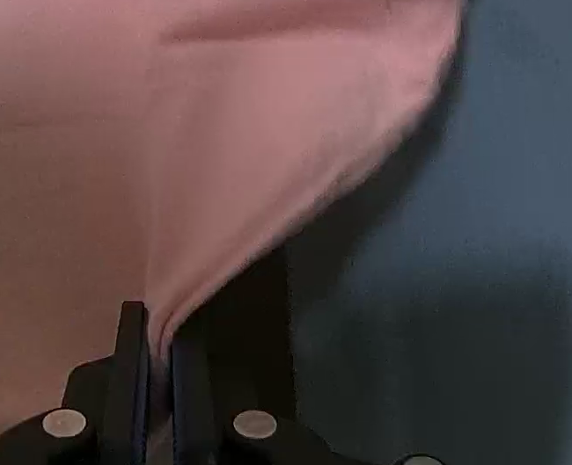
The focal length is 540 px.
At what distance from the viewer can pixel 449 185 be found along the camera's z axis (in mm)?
177

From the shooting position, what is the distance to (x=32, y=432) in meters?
0.073

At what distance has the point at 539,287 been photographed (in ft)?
0.564

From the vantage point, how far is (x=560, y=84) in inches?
6.74

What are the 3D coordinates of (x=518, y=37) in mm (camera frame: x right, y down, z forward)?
(88, -66, 174)

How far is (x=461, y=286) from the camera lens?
0.577ft

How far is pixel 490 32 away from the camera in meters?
0.175

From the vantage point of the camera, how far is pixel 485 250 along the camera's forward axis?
0.175 metres

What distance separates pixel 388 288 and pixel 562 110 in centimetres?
8.9

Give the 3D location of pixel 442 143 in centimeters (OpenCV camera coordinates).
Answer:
(5.5, -2.9, 17.8)

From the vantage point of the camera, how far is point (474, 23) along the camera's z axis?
17.6 centimetres

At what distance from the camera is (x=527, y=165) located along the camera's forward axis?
6.81 inches

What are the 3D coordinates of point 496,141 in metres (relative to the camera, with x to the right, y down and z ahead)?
(0.074, -0.028, 0.175)

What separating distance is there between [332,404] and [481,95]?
11.7cm
